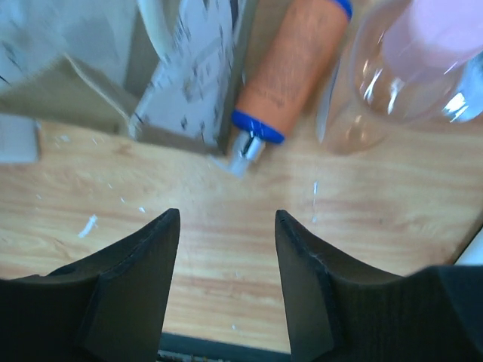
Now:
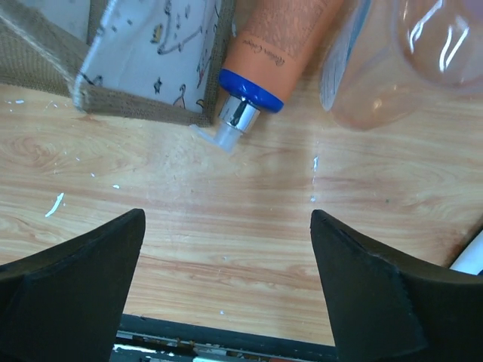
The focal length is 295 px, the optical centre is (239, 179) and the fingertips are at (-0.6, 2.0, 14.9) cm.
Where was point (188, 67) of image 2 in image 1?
[207, 109]
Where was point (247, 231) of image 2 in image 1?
[256, 250]
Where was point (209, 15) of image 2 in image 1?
[224, 69]
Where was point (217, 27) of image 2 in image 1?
[230, 78]
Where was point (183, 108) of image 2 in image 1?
[202, 142]
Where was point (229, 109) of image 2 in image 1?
[240, 143]
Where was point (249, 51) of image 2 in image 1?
[256, 95]
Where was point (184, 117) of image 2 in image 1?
[204, 149]
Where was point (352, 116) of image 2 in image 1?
[338, 146]
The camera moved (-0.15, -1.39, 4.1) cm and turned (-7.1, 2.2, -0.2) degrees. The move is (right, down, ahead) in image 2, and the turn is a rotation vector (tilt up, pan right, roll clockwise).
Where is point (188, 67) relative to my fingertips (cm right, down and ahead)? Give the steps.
Same point in image 1: (207, 109)
Lens distortion: small
Corrected for the turn = (207, 109) rotated by (7.1, -2.2, 0.2) degrees = (194, 68)
Disparity in x = 194 - 188 = 6 px, too small to triangulate
Depth ≈ 19.7 cm
Right of the camera = (x - centre x) · depth / focal length = (188 - 239) · 19.7 / 295 = -3.4 cm
Down from the camera = (y - centre y) · depth / focal length = (67 - 179) · 19.7 / 295 = -7.5 cm
From the fingertips = (right, down, depth) - fingertips = (-3.4, -7.5, 19.7) - (-0.6, 2.0, 14.9) = (-2.8, -9.5, 4.8) cm
Between the fingers? no
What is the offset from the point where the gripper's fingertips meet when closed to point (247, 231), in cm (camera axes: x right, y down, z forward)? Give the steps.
Same point in image 1: (256, 250)
Lens distortion: small
Corrected for the turn = (256, 250) rotated by (7.1, -2.2, 0.2) degrees = (244, 212)
Disparity in y = 212 - 231 = -19 px
Pixels from centre = 212 - 179 = 33 px
Depth = (focal length · move down - pixels from centre · move ahead) / disparity = (295 · (-1.39) - 33 · 4.1) / (-19) = (-410.05 - 135.3) / (-19) = -545.35 / (-19) = 28.7 cm
Right of the camera = (x - centre x) · depth / focal length = (247 - 239) · 28.7 / 295 = 0.8 cm
Down from the camera = (y - centre y) · depth / focal length = (231 - 179) · 28.7 / 295 = 5.1 cm
From the fingertips = (right, down, depth) - fingertips = (0.8, 5.1, 28.7) - (-0.6, 2.0, 14.9) = (1.4, 3.1, 13.8) cm
Between the fingers? no
